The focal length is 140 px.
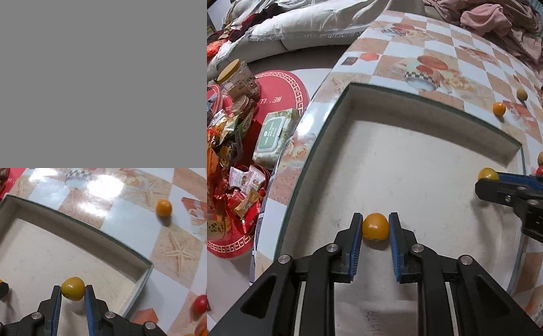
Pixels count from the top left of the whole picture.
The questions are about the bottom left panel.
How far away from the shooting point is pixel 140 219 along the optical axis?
6.18 inches

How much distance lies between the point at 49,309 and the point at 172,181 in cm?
21.7

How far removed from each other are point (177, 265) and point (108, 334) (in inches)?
4.61

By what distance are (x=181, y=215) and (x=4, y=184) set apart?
68.2 centimetres

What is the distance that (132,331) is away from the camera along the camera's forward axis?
6.8cm

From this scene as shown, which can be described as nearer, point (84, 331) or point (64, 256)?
point (84, 331)

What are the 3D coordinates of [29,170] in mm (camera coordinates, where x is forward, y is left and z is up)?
(198, 131, 162)

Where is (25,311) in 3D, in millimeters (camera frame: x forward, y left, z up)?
(137, 94, -75)

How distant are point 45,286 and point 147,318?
4.92 inches

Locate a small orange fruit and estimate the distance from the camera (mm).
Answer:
(164,208), 141 mm

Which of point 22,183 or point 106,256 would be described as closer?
point 106,256

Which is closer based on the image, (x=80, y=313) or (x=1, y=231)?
(x=80, y=313)

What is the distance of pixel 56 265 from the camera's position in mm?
150

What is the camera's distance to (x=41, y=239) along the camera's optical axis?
0.16 metres

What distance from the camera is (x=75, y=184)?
0.581 ft

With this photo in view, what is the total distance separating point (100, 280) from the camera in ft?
0.47

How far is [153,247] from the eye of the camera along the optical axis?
0.487 ft

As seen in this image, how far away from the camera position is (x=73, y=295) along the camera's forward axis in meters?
0.11

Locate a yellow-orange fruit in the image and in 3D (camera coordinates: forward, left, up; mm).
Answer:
[73,288], at (109, 25, -31)
